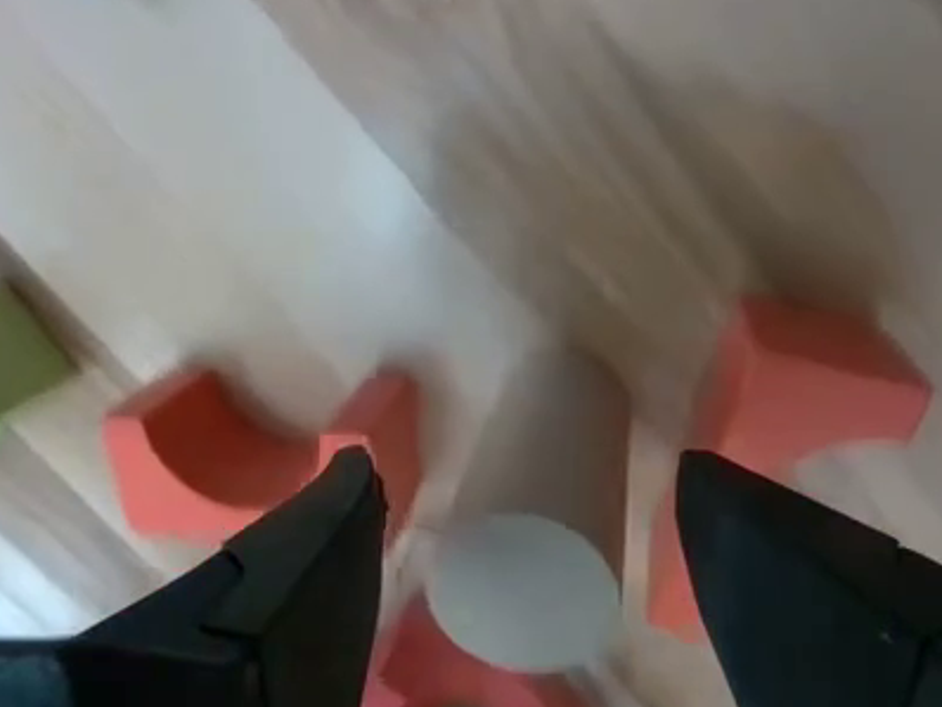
camera fixed. does the orange arch block seen at [817, 386] move left or right to get centred horizontally?

left

Hey, if I nudge the gripper 0.01 metres forward, are the fingertips going to end up short of the orange arch block seen at [817, 386]? Answer yes or no.

yes

